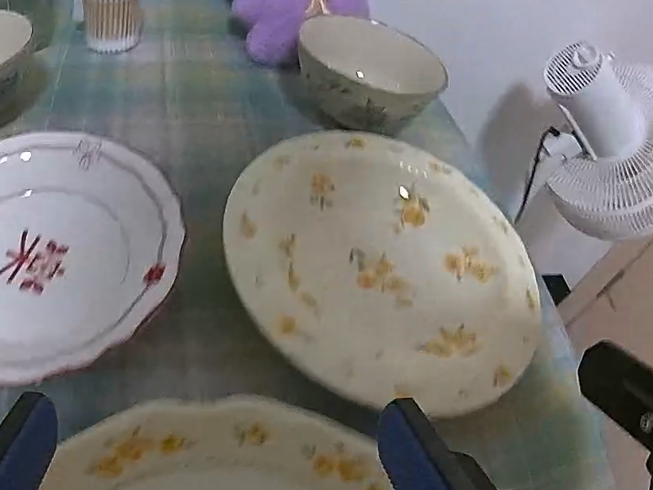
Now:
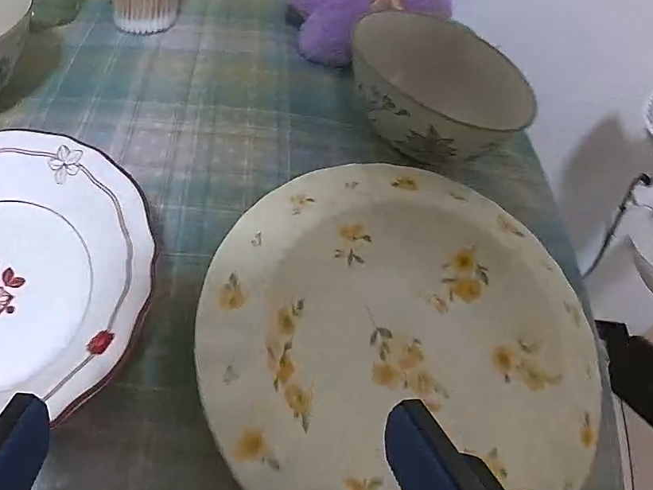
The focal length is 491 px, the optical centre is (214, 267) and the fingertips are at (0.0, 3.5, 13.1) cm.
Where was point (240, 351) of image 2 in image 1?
[262, 267]
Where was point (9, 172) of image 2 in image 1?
[38, 165]
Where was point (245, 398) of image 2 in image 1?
[273, 297]
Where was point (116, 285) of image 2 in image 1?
[153, 237]
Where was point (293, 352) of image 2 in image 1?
[296, 269]
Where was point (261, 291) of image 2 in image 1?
[266, 226]
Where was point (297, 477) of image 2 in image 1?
[325, 345]
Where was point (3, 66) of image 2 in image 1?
[15, 80]
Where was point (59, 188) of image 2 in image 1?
[85, 173]
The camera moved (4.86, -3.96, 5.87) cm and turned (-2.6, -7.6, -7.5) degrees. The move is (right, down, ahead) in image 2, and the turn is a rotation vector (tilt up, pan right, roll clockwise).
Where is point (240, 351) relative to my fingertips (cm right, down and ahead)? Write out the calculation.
In image 1: (262, 267)
Lens distortion: small
Corrected for the turn = (262, 267) rotated by (2.6, 7.6, 7.5) degrees = (330, 255)
Shift in y = 255 − 351 = -96 px
Pixels from centre = 255 − 267 = -12 px
Depth = (focal length × move down − pixels from centre × move ahead) ÷ shift = (491 × (-3.96) − (-12) × 5.87) ÷ (-96) = (-1944.36 − (-70.44)) ÷ (-96) = -1873.92 ÷ (-96) = 19.5 cm
Right of the camera = (x − centre x) × depth ÷ focal length = (240 − 214) × 19.5 ÷ 491 = 1.0 cm
Down from the camera = (y − centre y) × depth ÷ focal length = (351 − 267) × 19.5 ÷ 491 = 3.3 cm
From the fingertips = (right, down, depth) − fingertips = (1.0, 3.3, 19.5) − (0.0, 3.5, 13.1) = (1.0, -0.2, 6.4) cm
Between the fingers? no
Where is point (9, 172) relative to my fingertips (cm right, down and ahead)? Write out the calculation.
In image 1: (38, 165)
Lens distortion: significant, but it mostly cancels in the depth
Corrected for the turn = (38, 165) rotated by (2.6, 7.6, 7.5) degrees = (123, 128)
Shift in x = 123 − 9 = 114 px
Pixels from centre = 123 − 214 = -91 px
Depth = (focal length × move right − pixels from centre × move ahead) ÷ shift = (491 × 4.86 − (-91) × 5.87) ÷ 114 = (2386.26 − (-534.17)) ÷ 114 = 2920.43 ÷ 114 = 25.6 cm
Right of the camera ≈ -11.5 cm
Down from the camera ≈ -5.4 cm
From the fingertips = (right, down, depth) − fingertips = (-11.5, -5.4, 25.6) − (0.0, 3.5, 13.1) = (-11.5, -8.9, 12.5) cm
Between the fingers? no
